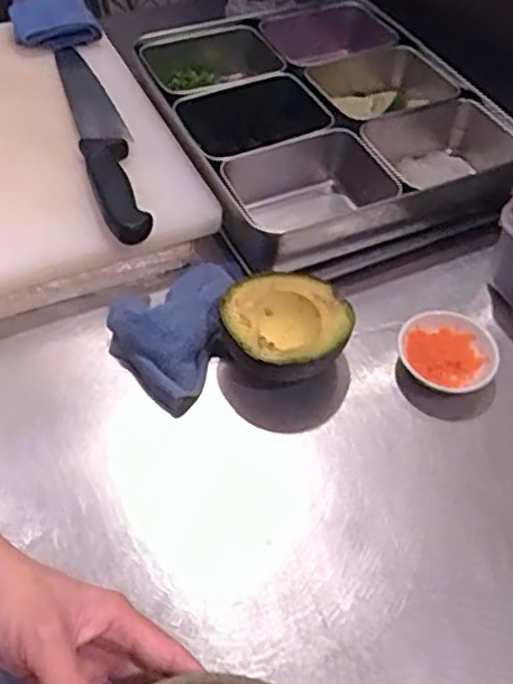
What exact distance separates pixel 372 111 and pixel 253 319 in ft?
1.043

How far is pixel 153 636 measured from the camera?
0.352 meters

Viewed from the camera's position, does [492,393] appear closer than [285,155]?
Yes

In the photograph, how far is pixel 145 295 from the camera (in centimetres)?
56.5

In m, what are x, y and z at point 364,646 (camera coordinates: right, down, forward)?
(0.064, 0.181, 0.407)

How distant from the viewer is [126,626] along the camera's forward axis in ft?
1.148

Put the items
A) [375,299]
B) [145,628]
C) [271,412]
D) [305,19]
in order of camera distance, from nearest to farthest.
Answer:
1. [145,628]
2. [271,412]
3. [375,299]
4. [305,19]

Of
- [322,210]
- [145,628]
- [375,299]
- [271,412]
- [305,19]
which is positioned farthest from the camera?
[305,19]

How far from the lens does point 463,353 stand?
1.691ft

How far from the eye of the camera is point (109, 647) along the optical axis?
0.353 m

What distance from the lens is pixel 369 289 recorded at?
0.586 meters

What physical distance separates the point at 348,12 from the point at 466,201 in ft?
0.953

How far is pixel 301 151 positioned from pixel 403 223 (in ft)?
0.381

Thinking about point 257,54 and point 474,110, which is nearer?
point 474,110

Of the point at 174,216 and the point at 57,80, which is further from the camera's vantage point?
the point at 57,80

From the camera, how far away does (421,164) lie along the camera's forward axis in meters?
0.670

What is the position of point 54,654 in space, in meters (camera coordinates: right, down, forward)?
(-0.091, 0.140, 0.303)

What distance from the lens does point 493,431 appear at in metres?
0.510

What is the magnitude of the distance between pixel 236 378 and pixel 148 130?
0.261m

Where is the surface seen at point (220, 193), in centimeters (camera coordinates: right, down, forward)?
(-3.1, -12.6, 56.5)

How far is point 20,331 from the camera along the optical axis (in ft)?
1.745

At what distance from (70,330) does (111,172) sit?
0.137 metres

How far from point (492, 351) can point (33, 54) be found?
54.7 centimetres
